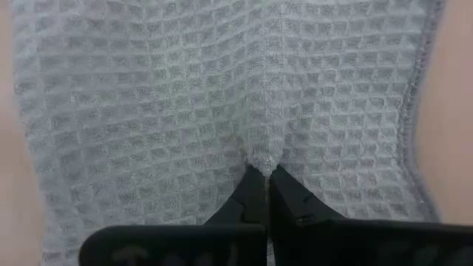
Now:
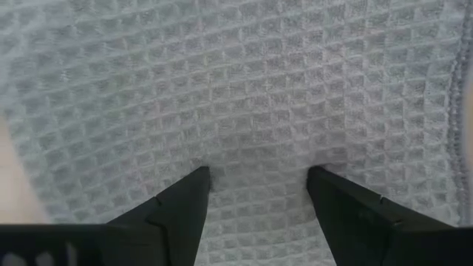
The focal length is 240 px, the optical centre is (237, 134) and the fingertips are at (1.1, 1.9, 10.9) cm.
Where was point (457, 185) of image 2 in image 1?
[415, 196]
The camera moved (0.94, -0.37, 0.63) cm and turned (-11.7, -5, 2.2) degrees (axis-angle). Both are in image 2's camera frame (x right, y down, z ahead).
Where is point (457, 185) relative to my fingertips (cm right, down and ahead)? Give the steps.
Match in image 1: (415, 196)
Lens distortion: too large to triangulate
Depth ~ 10.5 cm
Right of the camera ~ 9.8 cm
Down from the camera ~ 2.2 cm
From the fingertips = (right, down, depth) - fingertips = (9.8, 2.2, 10.5) - (1.1, 1.9, 10.9) = (8.7, 0.3, -0.4) cm
Between the fingers? no
